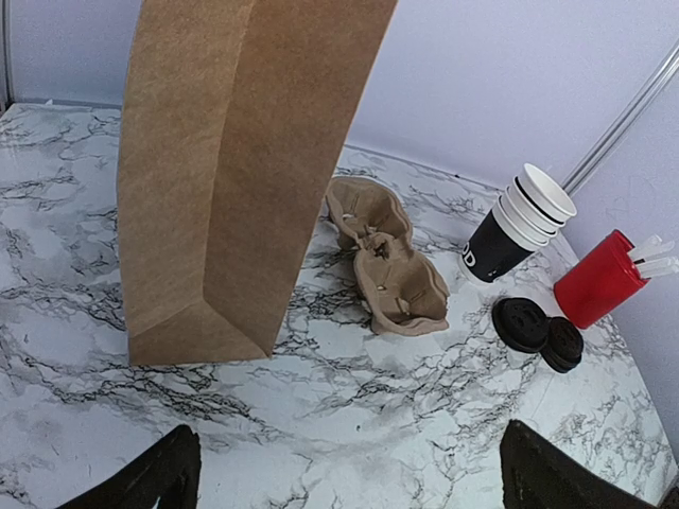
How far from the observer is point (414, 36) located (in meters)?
0.46

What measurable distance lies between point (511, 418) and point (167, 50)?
43.3 centimetres

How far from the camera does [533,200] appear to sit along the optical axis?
0.37m

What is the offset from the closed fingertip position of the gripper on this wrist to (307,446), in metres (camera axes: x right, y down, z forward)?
(-0.032, 0.092, 0.161)

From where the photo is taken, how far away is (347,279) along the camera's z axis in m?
0.38

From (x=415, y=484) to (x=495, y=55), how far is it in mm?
625

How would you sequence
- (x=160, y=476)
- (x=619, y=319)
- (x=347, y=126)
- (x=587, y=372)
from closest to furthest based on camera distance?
(x=160, y=476) → (x=347, y=126) → (x=587, y=372) → (x=619, y=319)

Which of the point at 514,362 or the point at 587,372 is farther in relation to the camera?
the point at 587,372

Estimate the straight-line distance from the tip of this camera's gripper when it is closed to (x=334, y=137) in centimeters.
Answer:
11.0

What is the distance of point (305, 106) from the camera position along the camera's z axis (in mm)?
132

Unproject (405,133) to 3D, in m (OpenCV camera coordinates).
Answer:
(0.107, -0.231, 0.611)

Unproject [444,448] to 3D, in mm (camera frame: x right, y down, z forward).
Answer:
(92, 175, 297)

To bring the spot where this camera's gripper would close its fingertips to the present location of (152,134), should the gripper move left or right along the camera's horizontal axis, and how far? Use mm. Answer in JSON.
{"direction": "left", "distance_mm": 74}

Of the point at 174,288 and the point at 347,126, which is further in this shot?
the point at 174,288

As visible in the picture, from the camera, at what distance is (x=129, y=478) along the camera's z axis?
0.06 meters

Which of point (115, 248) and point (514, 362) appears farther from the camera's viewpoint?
point (514, 362)

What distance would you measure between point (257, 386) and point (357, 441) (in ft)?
0.31

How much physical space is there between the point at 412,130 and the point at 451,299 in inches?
13.07

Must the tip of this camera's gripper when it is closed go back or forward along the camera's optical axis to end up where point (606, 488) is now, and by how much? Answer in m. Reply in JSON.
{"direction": "back", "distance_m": 0.042}

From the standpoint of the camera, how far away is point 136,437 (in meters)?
0.20

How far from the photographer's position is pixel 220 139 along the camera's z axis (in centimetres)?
15.9

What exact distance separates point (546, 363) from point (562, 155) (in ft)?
1.80

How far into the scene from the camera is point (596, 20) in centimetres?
45.2

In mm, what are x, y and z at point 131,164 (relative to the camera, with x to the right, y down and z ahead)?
(-82, -37, 116)

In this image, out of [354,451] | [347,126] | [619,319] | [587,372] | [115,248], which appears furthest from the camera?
[619,319]

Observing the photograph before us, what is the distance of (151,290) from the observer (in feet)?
0.61

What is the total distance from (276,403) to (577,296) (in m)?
0.51
